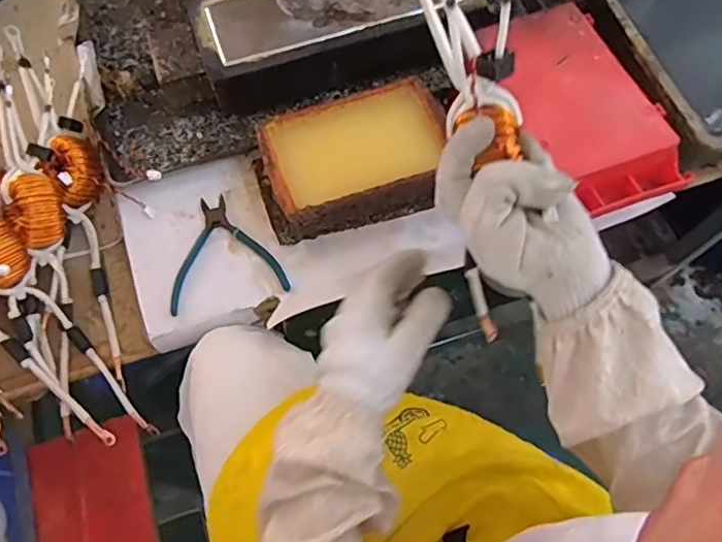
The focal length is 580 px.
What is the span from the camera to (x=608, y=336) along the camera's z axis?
0.367 metres

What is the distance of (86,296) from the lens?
65.6 cm

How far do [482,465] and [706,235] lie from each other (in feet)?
3.517

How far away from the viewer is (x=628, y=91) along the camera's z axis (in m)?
0.601

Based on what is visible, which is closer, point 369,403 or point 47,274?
point 369,403

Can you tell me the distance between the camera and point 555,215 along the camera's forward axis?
38.8 cm

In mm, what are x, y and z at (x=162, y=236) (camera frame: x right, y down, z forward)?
(-230, -40, 659)

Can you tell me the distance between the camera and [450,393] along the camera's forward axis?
1.386 m

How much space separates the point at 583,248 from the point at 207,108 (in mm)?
514

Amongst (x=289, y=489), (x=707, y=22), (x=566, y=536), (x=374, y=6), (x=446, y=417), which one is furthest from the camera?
(x=707, y=22)

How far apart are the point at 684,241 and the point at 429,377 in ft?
2.134

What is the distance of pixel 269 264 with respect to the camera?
63.9 centimetres

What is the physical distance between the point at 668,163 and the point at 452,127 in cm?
28.7

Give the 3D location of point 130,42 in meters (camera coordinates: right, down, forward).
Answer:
(-0.316, -0.312, 0.768)

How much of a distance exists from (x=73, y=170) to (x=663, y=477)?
0.621 metres

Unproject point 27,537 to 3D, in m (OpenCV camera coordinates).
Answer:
(-0.343, 0.272, 0.592)

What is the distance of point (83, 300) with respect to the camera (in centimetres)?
65.3

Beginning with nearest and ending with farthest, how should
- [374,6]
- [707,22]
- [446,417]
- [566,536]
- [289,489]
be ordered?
[566,536]
[289,489]
[446,417]
[374,6]
[707,22]

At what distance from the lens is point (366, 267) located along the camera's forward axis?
64.7 cm

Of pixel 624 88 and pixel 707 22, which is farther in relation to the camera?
pixel 707 22

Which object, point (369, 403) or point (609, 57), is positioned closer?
point (369, 403)

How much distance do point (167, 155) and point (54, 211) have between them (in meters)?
0.150

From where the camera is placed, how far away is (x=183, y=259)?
0.644 m
